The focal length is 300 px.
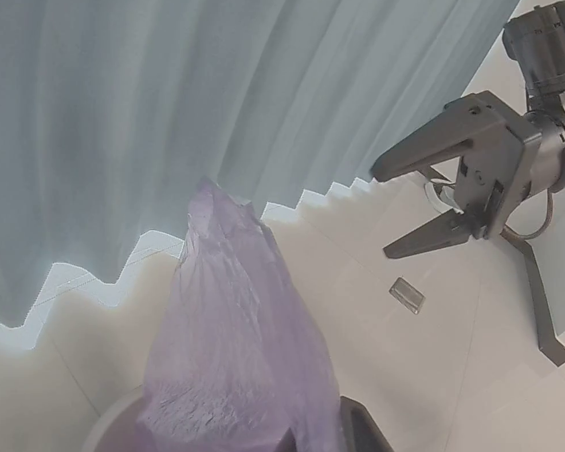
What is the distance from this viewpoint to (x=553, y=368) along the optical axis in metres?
0.813

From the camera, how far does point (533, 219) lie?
5.222 feet

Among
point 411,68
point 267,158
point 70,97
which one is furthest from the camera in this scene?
point 411,68

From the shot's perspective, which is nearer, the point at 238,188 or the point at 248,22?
the point at 248,22

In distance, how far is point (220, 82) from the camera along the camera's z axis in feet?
1.667

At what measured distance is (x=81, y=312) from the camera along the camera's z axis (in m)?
0.541

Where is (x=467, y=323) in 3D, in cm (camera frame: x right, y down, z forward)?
(64.1, 34.0, 87.6)

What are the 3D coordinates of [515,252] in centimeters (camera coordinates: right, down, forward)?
(156.8, 15.6, 162.8)

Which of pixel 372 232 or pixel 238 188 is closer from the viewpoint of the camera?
pixel 238 188

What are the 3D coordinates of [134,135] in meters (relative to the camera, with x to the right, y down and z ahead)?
(-0.254, -0.155, 0.482)

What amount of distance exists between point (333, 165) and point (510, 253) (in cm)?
141.4

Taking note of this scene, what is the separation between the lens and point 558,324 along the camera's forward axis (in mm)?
867

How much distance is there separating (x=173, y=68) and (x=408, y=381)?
2.748 feet

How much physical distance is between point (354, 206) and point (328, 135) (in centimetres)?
44.7

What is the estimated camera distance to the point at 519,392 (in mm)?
674

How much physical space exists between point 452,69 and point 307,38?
45.83 inches

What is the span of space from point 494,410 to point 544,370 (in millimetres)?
459

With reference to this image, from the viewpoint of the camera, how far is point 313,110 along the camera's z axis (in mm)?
784

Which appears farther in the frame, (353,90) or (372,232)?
(372,232)

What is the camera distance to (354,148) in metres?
1.151

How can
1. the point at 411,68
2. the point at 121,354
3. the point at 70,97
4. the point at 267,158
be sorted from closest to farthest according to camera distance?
1. the point at 70,97
2. the point at 121,354
3. the point at 267,158
4. the point at 411,68

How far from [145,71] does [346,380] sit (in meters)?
0.708

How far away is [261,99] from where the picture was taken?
648 millimetres
